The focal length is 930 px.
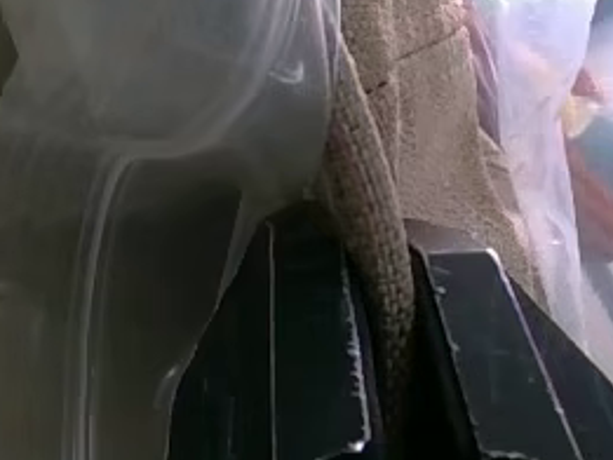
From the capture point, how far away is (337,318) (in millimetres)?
70

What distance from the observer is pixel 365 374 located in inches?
2.61

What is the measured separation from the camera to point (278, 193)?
0.092m

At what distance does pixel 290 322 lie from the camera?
0.070m

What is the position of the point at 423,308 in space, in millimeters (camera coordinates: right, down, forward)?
(9, 6, 75)

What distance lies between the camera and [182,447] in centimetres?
6.5

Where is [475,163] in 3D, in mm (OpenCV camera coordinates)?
(23, -9, 127)

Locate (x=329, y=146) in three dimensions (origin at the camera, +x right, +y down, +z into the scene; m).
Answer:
(0.002, -0.007, 0.083)

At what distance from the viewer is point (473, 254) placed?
81 millimetres

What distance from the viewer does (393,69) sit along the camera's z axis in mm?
102

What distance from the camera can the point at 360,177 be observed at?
80mm

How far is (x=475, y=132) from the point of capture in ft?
0.408
